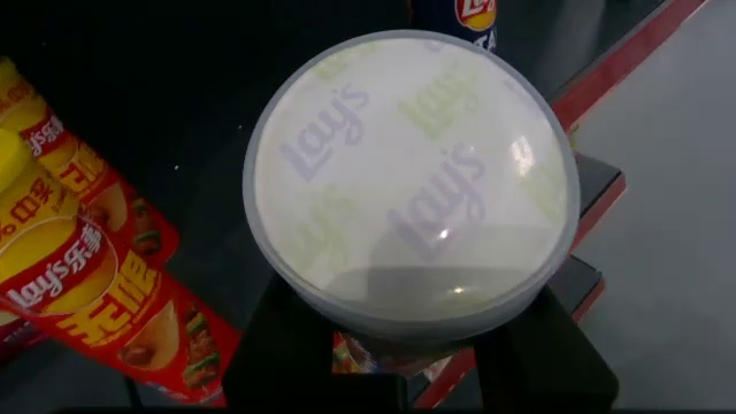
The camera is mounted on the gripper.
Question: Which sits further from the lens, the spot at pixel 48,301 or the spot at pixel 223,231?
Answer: The spot at pixel 223,231.

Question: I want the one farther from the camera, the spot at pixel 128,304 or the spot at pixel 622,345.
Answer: The spot at pixel 622,345.

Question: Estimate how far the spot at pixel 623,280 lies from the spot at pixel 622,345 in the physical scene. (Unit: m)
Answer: 0.193 meters.

